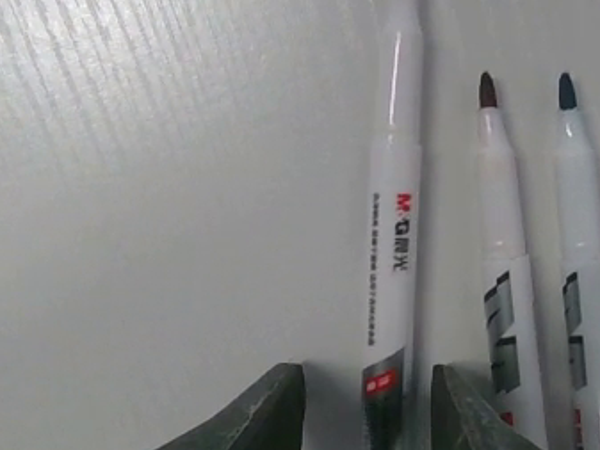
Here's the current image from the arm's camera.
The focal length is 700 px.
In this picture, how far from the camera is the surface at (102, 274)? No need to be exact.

approximately 0.15 meters

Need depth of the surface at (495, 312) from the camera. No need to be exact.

approximately 0.14 meters

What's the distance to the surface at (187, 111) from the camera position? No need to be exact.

approximately 0.15 meters

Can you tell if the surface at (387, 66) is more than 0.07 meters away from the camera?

yep

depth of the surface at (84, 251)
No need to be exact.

approximately 0.15 meters

